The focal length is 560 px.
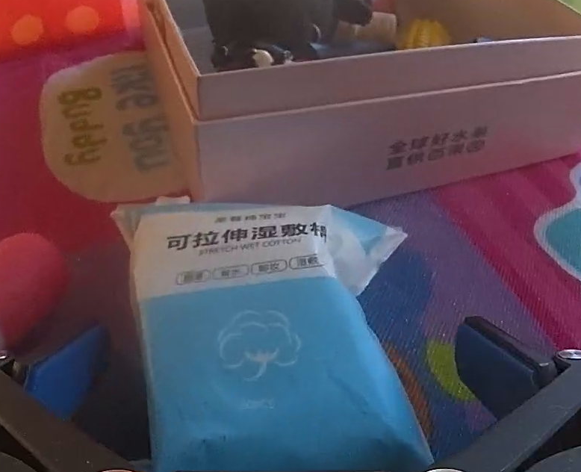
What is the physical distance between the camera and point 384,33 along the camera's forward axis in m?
0.30

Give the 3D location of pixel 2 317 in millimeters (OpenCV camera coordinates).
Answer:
(-87, 26, 154)

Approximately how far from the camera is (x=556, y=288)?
199 millimetres

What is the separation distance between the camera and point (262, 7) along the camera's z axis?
0.26m

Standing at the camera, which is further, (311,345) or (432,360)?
(432,360)

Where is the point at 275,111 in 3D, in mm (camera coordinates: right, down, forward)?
(-5, -41, 183)

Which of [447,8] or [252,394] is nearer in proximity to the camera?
[252,394]

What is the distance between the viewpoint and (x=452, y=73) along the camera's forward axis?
7.79 inches

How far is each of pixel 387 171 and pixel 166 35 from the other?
10.8 centimetres

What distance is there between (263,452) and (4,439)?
0.05 metres

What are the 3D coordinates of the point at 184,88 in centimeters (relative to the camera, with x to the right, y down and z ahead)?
(-3.8, -5.2, 19.3)

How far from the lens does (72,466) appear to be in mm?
66

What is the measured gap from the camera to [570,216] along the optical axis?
8.96 inches

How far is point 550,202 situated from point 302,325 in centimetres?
16.1

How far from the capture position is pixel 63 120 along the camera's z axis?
10.68 inches

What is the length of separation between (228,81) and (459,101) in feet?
0.30

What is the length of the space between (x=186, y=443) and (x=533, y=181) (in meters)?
0.20

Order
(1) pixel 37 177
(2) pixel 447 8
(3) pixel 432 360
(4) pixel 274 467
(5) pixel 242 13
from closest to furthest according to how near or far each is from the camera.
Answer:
1. (4) pixel 274 467
2. (3) pixel 432 360
3. (1) pixel 37 177
4. (5) pixel 242 13
5. (2) pixel 447 8

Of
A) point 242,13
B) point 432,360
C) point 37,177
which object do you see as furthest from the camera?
point 242,13

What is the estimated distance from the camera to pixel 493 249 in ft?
0.70

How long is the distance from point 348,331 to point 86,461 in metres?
0.07

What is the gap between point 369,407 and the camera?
0.12 metres

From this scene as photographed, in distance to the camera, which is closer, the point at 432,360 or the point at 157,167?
the point at 432,360
